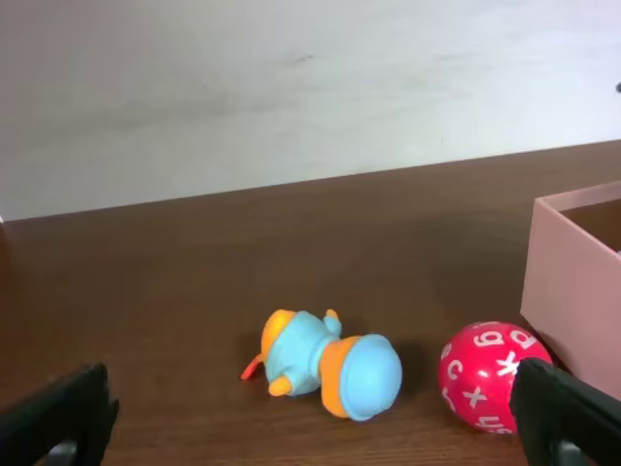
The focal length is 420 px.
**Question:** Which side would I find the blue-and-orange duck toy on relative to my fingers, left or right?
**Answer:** right

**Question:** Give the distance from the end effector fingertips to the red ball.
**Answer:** approx. 17.4 centimeters

